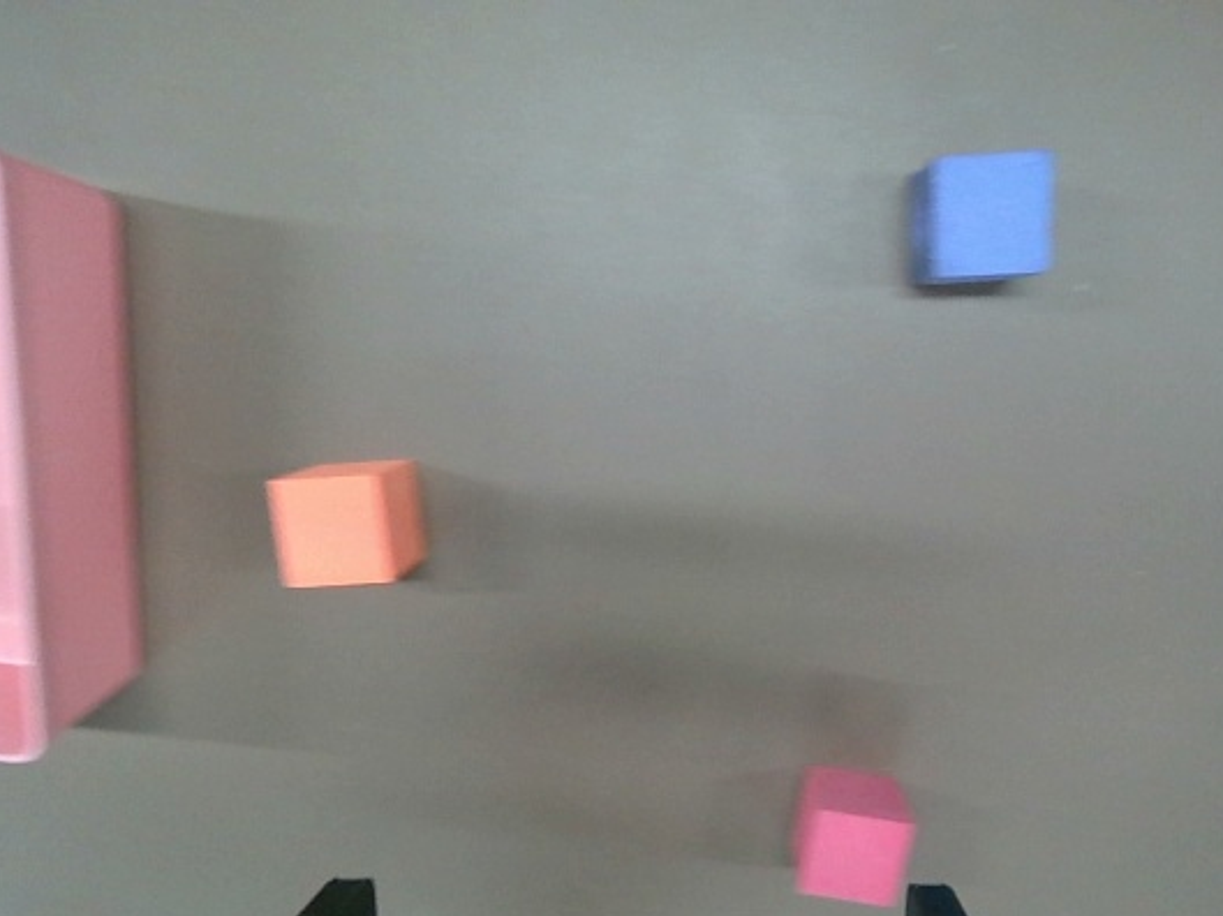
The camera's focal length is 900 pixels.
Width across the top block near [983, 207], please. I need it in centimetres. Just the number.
6.9

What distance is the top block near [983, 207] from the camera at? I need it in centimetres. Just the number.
45.0

